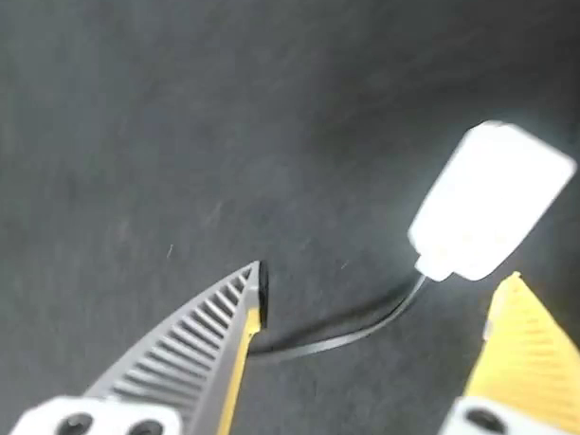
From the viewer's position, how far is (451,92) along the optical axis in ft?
0.493

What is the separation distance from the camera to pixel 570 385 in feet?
0.266

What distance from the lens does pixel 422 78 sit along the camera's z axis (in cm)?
15.0

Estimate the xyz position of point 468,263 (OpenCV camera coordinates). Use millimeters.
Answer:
(63, 16, 153)

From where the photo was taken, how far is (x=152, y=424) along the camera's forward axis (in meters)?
0.070

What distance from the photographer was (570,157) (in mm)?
152

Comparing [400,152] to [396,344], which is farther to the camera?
[396,344]

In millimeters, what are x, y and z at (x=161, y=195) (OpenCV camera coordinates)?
(-52, -9, 173)

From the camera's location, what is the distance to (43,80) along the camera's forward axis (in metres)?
0.166

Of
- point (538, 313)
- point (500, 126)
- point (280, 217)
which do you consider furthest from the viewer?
point (280, 217)

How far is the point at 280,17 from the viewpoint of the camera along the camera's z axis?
15.0cm

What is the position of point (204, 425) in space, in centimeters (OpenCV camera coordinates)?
(-1.5, 3.6, 7.6)

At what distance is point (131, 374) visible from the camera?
84mm

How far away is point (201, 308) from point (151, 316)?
9.5 centimetres

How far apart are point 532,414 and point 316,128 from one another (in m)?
0.111

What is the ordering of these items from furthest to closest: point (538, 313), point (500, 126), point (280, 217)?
point (280, 217)
point (500, 126)
point (538, 313)

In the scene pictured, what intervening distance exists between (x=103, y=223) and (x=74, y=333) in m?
0.056

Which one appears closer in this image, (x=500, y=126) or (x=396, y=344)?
(x=500, y=126)

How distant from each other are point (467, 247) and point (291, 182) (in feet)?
0.220

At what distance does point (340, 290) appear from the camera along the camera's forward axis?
0.575 ft

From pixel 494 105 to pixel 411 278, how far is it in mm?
70

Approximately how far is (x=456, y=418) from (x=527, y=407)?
0.018m

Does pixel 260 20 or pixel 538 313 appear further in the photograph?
pixel 260 20
